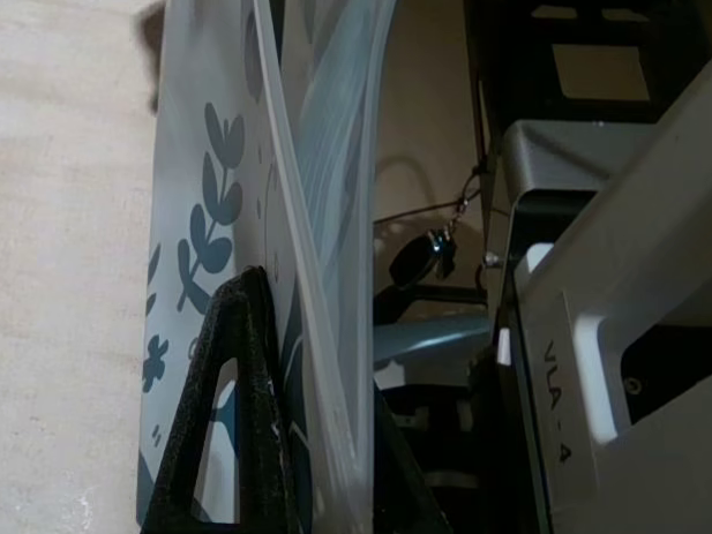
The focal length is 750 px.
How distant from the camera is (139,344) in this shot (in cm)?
21.6

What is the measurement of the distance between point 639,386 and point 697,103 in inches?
7.19

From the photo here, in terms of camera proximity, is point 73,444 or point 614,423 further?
point 614,423

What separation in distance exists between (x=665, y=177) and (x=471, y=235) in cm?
24.1

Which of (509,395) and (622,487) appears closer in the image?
(622,487)

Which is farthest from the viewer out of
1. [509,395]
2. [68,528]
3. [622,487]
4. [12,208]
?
[509,395]

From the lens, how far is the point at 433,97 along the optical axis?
1.383 meters

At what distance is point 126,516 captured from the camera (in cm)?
19.1

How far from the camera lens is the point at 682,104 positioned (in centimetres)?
31.2

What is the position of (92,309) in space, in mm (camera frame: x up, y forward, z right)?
(-13, 217, -79)

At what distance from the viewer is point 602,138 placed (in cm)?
48.9

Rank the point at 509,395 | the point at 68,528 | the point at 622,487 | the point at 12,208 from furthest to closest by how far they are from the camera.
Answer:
1. the point at 509,395
2. the point at 622,487
3. the point at 12,208
4. the point at 68,528

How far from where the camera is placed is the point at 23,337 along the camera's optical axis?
0.206m

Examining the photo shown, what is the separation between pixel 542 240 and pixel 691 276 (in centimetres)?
12.5

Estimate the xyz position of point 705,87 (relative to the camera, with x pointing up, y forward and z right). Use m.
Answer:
(0.063, 0.299, 0.121)

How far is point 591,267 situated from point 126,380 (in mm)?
241

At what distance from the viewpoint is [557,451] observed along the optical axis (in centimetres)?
38.8

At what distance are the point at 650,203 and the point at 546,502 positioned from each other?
0.526 feet

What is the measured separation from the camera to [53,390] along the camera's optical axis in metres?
0.201

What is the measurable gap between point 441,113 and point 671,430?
111.3 cm

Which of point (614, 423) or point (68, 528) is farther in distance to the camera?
point (614, 423)

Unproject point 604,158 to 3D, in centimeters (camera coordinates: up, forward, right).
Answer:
(6.2, 48.2, 14.2)

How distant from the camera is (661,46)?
555 mm
